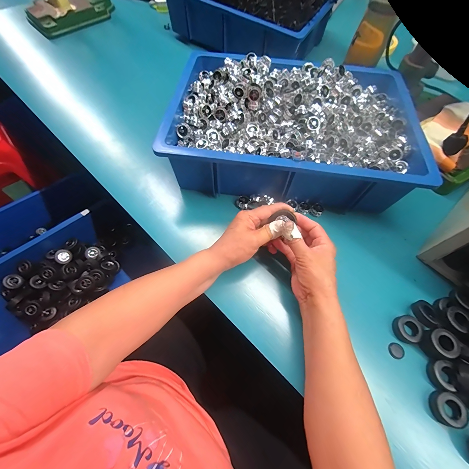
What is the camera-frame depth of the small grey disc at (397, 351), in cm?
32.3
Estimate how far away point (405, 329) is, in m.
0.325
